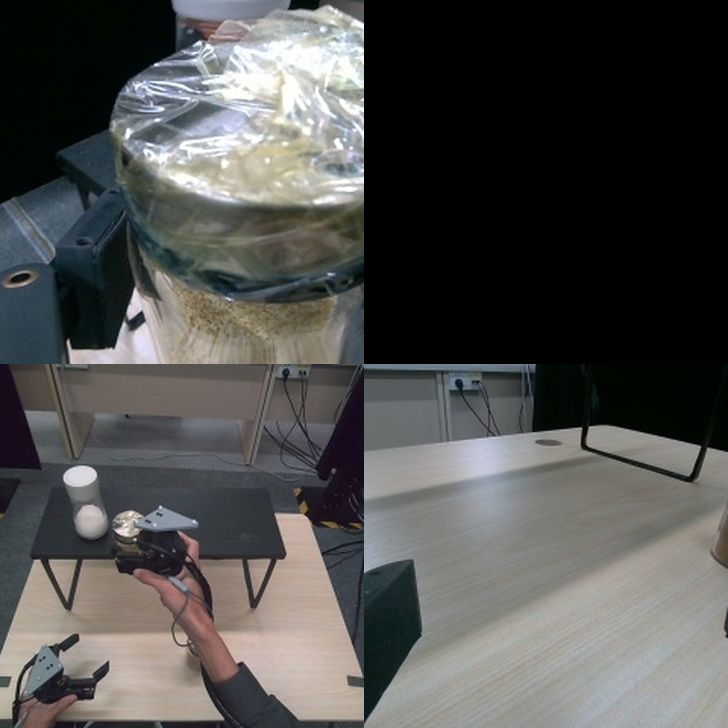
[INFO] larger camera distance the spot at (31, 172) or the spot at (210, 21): The spot at (31, 172)
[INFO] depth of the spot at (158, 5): 105.9 cm
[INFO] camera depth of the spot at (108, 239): 7.4 cm
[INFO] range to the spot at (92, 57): 104.2 cm
